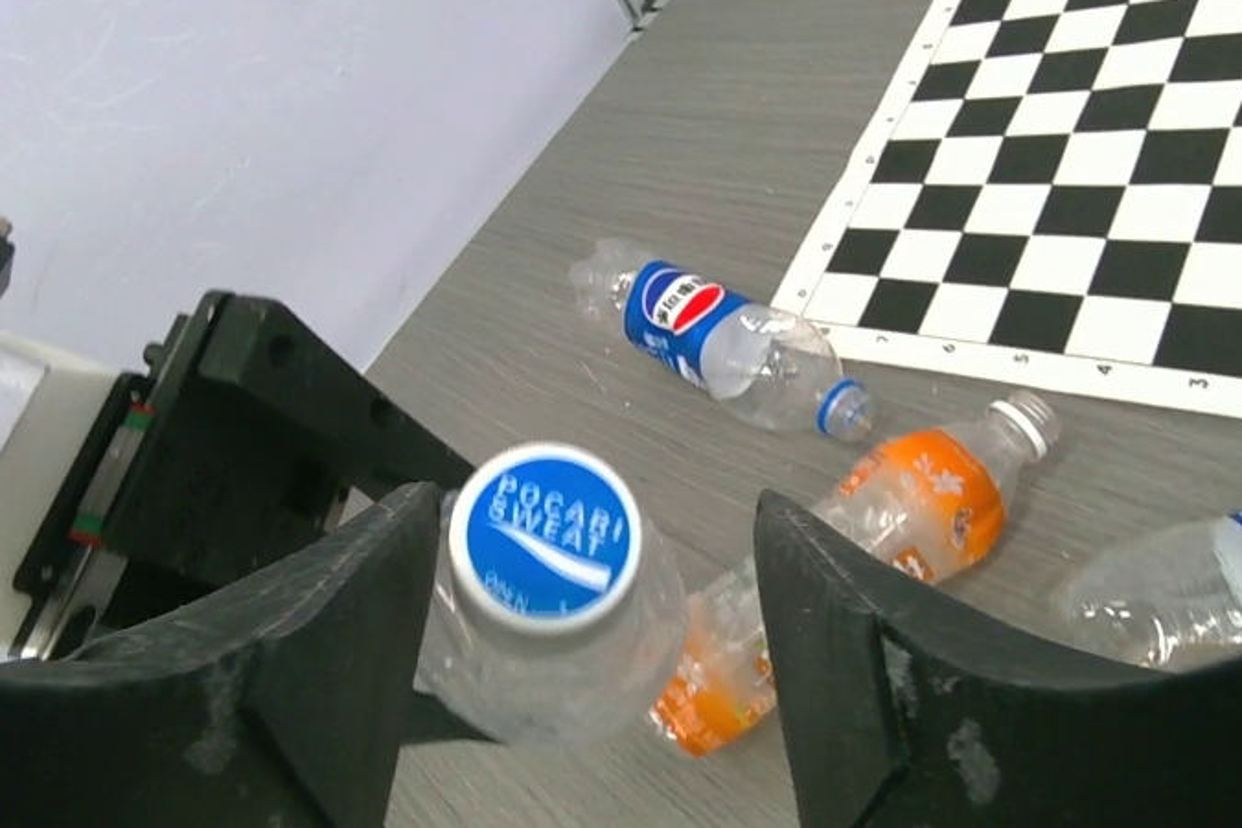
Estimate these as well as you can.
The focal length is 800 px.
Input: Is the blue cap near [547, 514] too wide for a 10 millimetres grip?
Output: Yes.
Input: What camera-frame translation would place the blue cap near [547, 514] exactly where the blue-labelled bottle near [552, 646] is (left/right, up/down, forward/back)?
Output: 1 millimetre right / 19 millimetres down / 2 millimetres back.
